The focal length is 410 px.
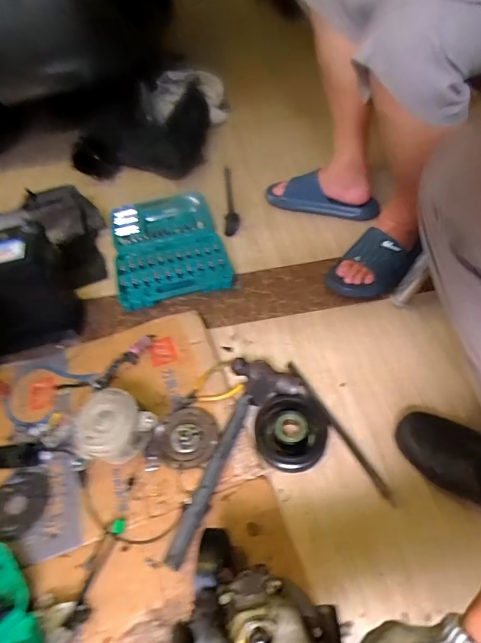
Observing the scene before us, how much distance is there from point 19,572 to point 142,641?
0.608 feet

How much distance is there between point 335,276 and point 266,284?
0.146 m

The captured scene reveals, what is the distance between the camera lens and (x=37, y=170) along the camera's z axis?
1.269 meters

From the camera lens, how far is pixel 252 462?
2.002 feet

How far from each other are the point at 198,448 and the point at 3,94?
4.037ft

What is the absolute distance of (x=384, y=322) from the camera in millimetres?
798

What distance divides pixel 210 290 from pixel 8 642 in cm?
62.4

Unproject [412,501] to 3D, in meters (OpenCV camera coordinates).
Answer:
(0.234, 0.244, 0.559)

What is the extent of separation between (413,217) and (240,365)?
1.468ft

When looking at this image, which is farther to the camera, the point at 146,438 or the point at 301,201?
the point at 301,201

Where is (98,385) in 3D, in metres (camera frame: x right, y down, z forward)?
(-0.226, 0.102, 0.654)

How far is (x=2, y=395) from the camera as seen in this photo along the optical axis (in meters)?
0.723

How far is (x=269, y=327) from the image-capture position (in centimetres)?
80.7

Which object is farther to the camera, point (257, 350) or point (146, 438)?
point (257, 350)

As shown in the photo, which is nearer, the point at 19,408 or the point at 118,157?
the point at 19,408

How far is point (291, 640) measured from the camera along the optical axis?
0.308 meters

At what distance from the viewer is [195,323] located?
803 mm

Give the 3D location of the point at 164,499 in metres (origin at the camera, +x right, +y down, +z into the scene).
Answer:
(-0.109, 0.255, 0.589)

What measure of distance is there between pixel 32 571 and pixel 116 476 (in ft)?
0.496

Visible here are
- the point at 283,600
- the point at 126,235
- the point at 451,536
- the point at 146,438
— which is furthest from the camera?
the point at 126,235

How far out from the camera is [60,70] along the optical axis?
1253 mm

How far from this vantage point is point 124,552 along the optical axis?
544 mm

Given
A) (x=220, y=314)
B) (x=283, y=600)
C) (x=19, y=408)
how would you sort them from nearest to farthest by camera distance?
(x=283, y=600)
(x=19, y=408)
(x=220, y=314)
